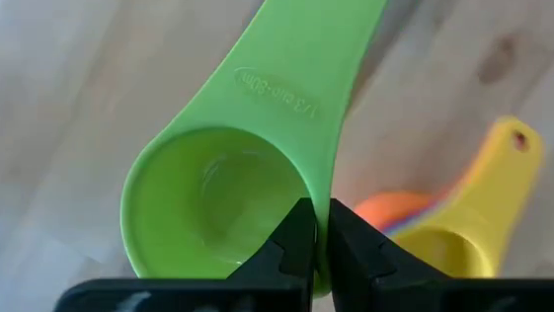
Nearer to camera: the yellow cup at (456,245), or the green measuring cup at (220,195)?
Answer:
The green measuring cup
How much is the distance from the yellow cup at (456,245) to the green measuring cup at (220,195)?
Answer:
13.0cm
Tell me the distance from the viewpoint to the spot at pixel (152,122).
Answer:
21.9cm
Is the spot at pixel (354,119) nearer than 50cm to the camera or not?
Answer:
Yes
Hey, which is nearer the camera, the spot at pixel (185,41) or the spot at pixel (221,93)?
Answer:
The spot at pixel (221,93)
